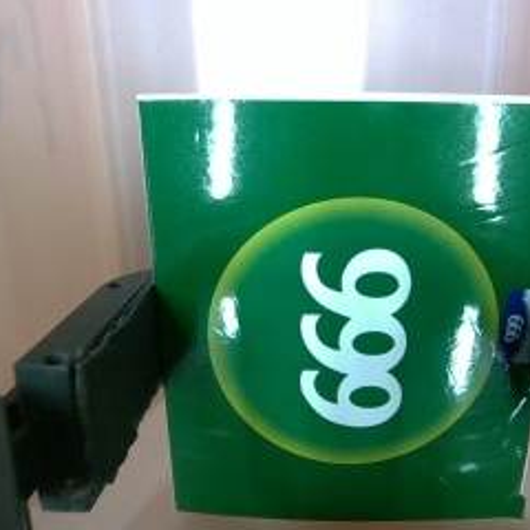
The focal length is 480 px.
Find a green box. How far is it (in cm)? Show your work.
Location: (361, 217)
Endpoints: (160, 306), (522, 306)
Span in the image = 522 - 160 = 362 px
Real span: about 6.4 cm
Distance = focal length * real span / span in the image = 480 * 6.4 / 362 = 8.5 cm
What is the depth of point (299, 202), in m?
0.080
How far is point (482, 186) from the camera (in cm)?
7.8
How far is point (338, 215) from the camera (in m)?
0.080
